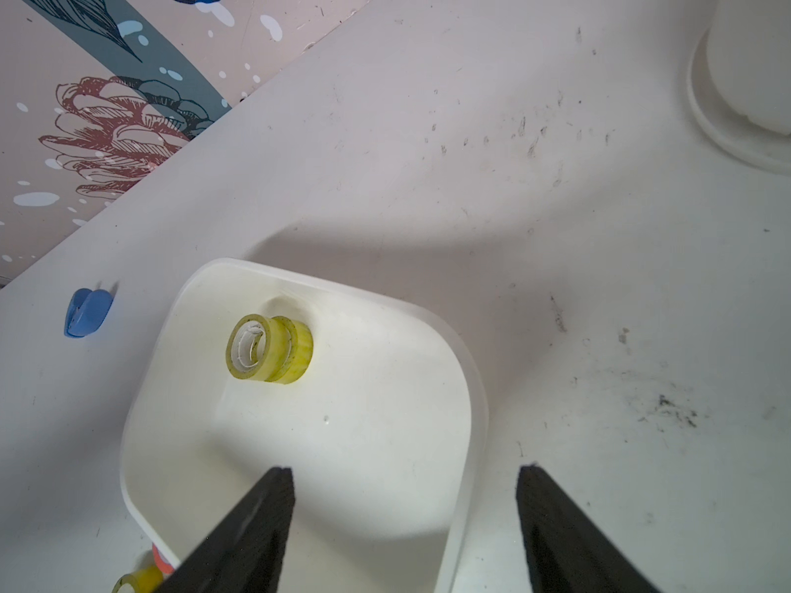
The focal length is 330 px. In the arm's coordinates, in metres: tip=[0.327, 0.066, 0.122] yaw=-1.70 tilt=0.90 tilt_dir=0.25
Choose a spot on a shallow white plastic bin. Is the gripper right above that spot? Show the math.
Shallow white plastic bin: at (375, 429)
Going straight down, the gripper lands at: (486, 453)
Offset right in the image ~ -0.073 m
Offset up in the image ~ 0.012 m
Image right, in the arm's axes = (cos(yaw), sin(yaw)) = (cos(-1.70), sin(-1.70)) = (-0.129, -0.992)
Image up, in the arm's axes = (-sin(yaw), cos(yaw)) = (0.992, -0.129)
Move = offset right * image right + offset up * image up = -0.073 * (-0.129, -0.992) + 0.012 * (0.992, -0.129) = (0.021, 0.071) m
New position = tip + move = (0.327, 0.066) + (0.021, 0.071) = (0.348, 0.137) m
Length of the move = sqrt(0.021**2 + 0.071**2) = 0.074 m
Lined up (within 0.02 m)? 0.074 >= 0.02, so no
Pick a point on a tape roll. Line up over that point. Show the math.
Tape roll: at (293, 369)
Going straight down, the gripper lands at: (486, 453)
Offset right in the image ~ -0.139 m
Offset up in the image ~ 0.051 m
Image right, in the arm's axes = (cos(yaw), sin(yaw)) = (cos(-1.70), sin(-1.70)) = (-0.129, -0.992)
Image up, in the arm's axes = (-sin(yaw), cos(yaw)) = (0.992, -0.129)
Move = offset right * image right + offset up * image up = -0.139 * (-0.129, -0.992) + 0.051 * (0.992, -0.129) = (0.069, 0.131) m
New position = tip + move = (0.327, 0.066) + (0.069, 0.131) = (0.396, 0.197) m
Length of the move = sqrt(0.069**2 + 0.131**2) = 0.148 m
Lined up to begin with (within 0.02 m)? 0.148 >= 0.02, so no
